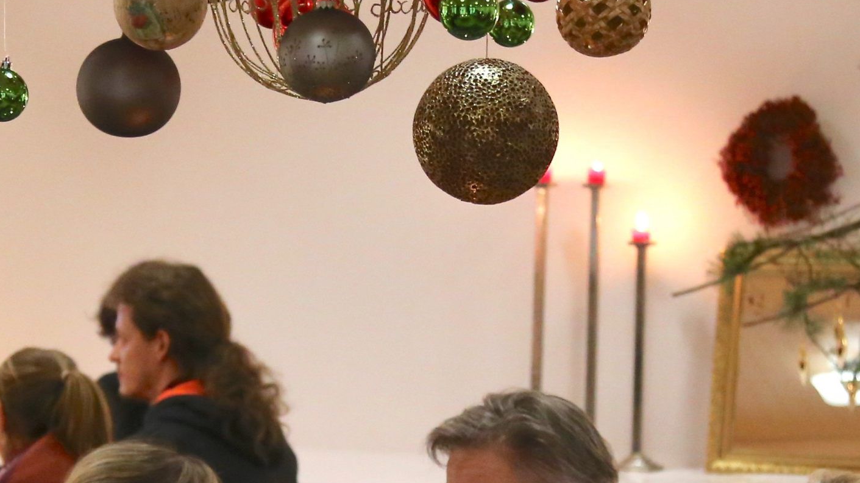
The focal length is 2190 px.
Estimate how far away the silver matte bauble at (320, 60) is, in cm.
267.2
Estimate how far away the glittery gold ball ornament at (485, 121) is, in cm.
277.3
